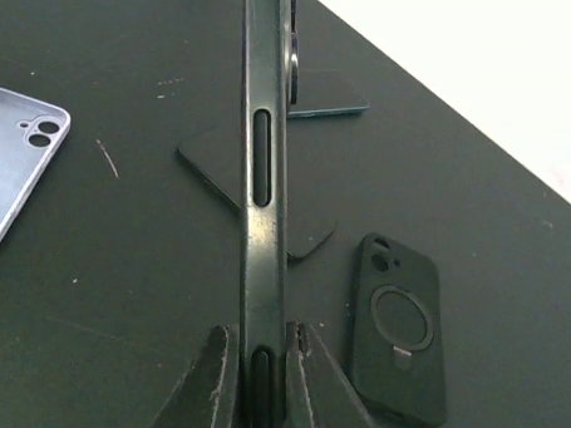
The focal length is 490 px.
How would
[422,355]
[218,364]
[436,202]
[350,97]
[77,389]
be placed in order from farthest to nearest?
[350,97] → [436,202] → [422,355] → [77,389] → [218,364]

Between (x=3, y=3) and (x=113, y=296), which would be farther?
(x=3, y=3)

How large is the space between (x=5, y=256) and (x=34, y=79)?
0.18 m

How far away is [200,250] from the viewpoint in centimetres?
36.7

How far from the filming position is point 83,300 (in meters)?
0.31

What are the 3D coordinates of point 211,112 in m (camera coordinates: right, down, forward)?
(-0.073, -0.100, 0.476)

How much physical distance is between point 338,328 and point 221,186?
0.480 ft

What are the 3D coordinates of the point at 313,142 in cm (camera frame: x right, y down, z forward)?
(2.8, -7.5, 51.3)

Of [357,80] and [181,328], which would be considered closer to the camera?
[181,328]

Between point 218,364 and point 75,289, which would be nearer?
point 218,364

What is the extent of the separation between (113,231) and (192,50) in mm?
269

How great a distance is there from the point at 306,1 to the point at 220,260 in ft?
1.72

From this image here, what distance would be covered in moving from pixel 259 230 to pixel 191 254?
28.4 centimetres

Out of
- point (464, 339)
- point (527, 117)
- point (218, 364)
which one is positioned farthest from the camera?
point (527, 117)

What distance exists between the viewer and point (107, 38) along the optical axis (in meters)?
0.48

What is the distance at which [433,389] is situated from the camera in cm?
36.3

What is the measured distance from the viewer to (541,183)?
25.84 inches

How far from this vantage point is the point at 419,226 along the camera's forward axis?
19.42 inches

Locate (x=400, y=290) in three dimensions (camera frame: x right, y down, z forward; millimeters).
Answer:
(93, 61, 410)

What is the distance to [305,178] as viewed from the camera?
47.0cm

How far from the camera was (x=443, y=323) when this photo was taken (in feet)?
1.39

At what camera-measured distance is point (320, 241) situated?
1.376ft

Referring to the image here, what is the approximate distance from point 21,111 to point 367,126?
14.44 inches
